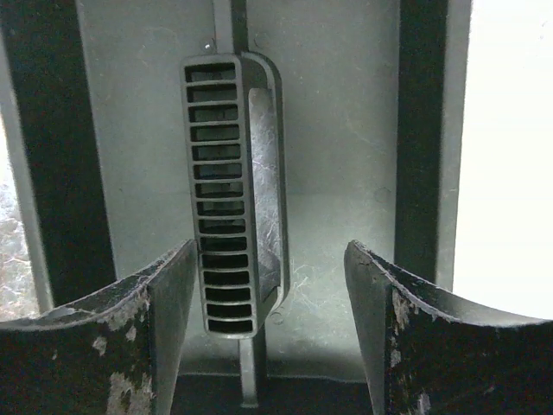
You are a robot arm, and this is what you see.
- Given 10 centimetres, is the spot at pixel (520, 213) nearer the camera than that? Return JSON.
- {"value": false}
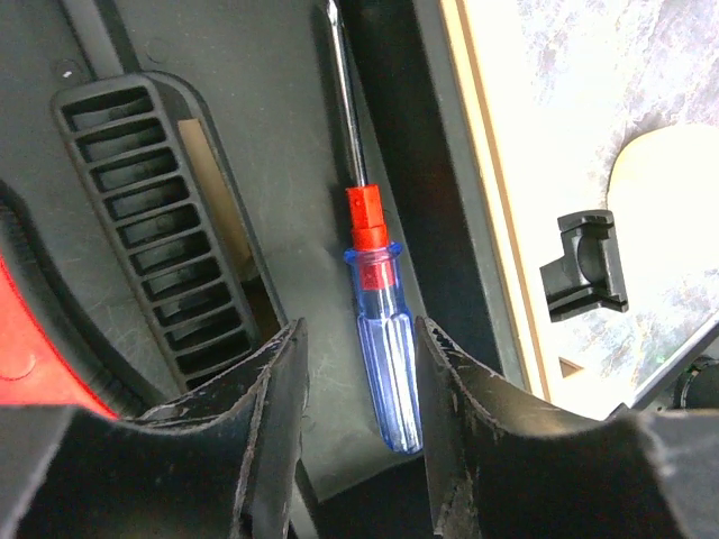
- Given 20 centimetres, is the spot at pixel (575, 151) nearer the camera than that? Return JSON.
- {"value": false}
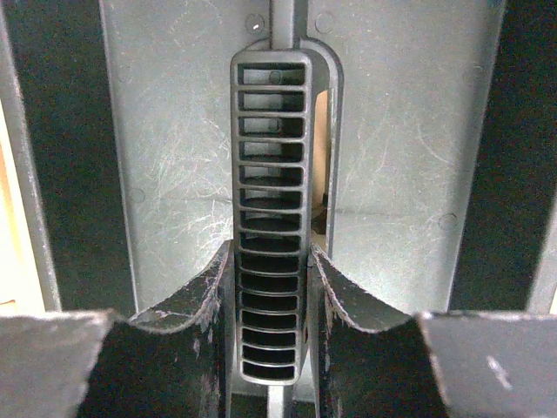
- Given 20 centimetres, is the spot at pixel (488, 242) nearer the camera than that? Return JSON.
- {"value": true}
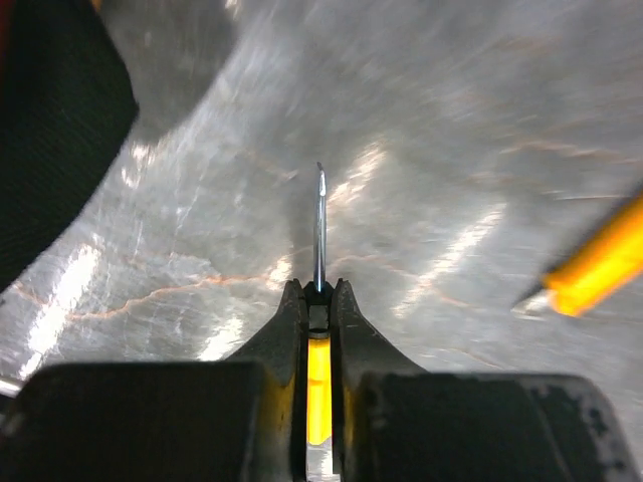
- Given 10 centimetres, is the spot at pixel (292, 204) nearer the camera than that? Return JSON.
- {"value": false}
